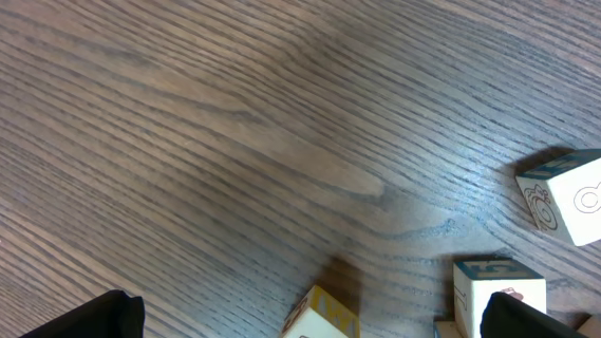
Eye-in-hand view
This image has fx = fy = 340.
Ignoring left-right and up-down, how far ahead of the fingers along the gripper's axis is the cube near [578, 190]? ~5.3 cm
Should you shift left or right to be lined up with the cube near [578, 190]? right
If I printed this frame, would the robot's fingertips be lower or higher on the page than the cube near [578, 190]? lower
